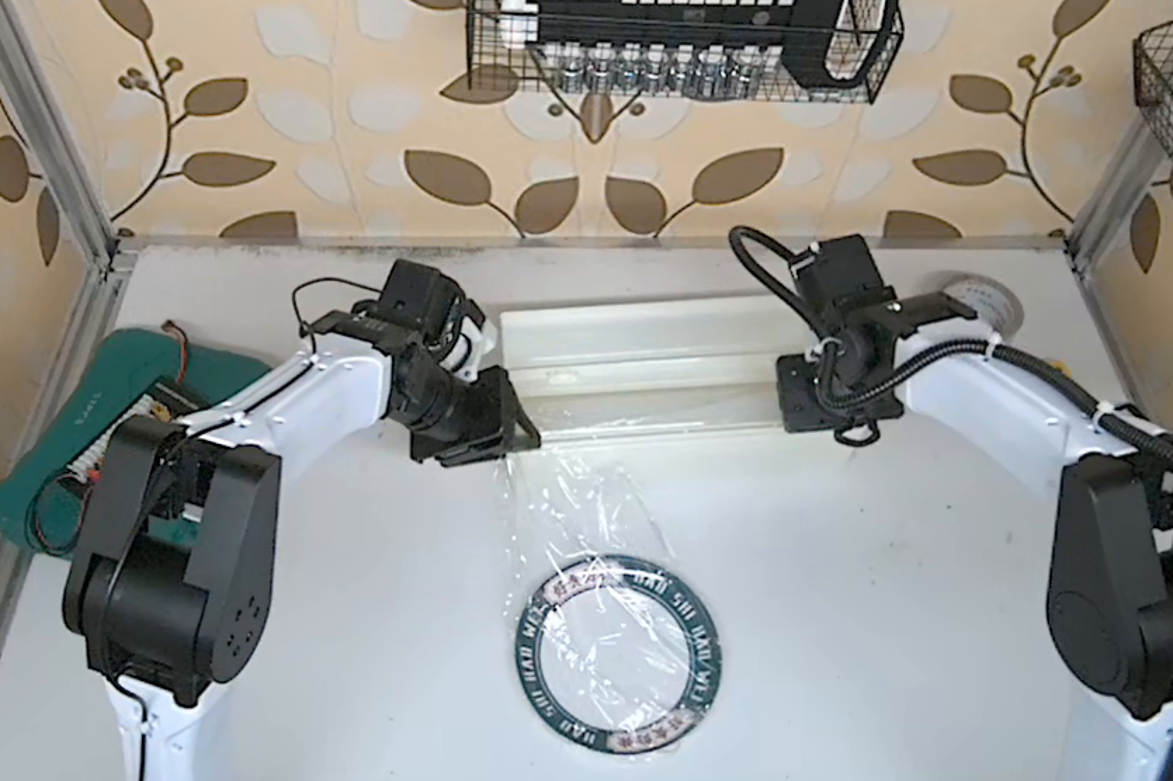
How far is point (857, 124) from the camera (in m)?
1.139
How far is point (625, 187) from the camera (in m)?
1.201
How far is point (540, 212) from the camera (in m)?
1.237
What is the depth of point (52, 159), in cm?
114.9
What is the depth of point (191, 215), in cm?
123.8
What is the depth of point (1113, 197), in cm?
118.8
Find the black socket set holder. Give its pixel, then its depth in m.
(826, 20), 0.855 m
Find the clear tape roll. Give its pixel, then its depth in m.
(991, 304), 1.138 m
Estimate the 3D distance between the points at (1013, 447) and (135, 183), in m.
0.988
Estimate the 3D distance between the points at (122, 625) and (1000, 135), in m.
1.017
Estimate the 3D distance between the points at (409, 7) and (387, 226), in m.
0.302
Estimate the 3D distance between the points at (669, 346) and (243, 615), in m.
0.573
